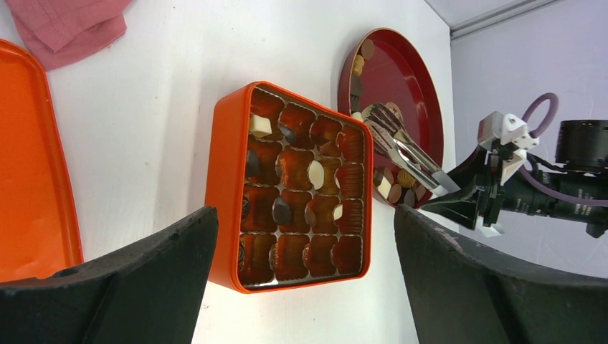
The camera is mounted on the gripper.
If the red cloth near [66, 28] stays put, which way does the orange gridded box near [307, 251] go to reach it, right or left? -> left
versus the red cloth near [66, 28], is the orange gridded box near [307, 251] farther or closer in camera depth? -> farther
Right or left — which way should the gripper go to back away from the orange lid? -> right
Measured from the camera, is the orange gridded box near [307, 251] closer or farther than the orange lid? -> farther
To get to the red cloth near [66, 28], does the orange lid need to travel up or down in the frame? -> up
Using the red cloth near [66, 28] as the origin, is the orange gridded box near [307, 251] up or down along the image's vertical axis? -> down
